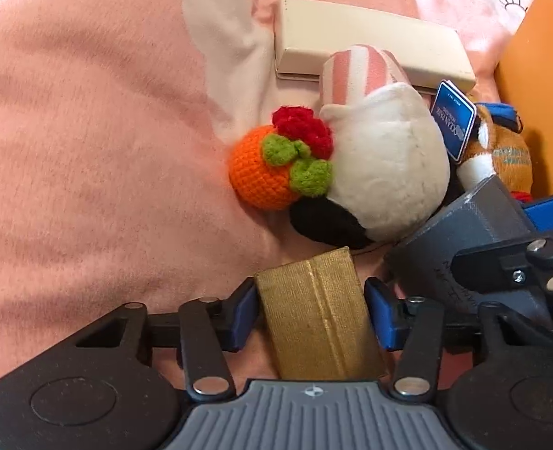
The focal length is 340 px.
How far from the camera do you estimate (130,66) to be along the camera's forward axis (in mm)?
113

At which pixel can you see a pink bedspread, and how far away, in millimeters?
[81,127], 97 millimeters

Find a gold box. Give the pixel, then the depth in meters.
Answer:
[318,311], 0.127 meters

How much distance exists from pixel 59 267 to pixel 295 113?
4.84 inches

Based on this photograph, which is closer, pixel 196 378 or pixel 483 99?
pixel 196 378

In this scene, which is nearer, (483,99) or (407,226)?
(407,226)

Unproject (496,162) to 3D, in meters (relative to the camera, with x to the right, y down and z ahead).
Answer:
(0.125, -0.036, 0.165)

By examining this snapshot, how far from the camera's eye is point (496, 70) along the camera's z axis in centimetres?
24.3

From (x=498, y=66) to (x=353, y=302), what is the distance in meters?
0.270

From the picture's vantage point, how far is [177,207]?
12.7cm

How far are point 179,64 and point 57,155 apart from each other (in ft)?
0.226

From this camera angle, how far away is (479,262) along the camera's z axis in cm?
11.8

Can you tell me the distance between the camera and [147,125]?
0.118m

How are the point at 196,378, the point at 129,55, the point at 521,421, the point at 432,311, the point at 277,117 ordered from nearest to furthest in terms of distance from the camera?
the point at 521,421
the point at 196,378
the point at 432,311
the point at 129,55
the point at 277,117

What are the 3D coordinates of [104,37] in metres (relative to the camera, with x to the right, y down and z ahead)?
(-0.068, -0.070, 0.105)

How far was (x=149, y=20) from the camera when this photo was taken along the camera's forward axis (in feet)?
0.398

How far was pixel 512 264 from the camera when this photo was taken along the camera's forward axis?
10.4cm

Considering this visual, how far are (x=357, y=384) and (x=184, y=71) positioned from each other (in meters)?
0.134

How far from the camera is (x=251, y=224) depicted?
16.8cm
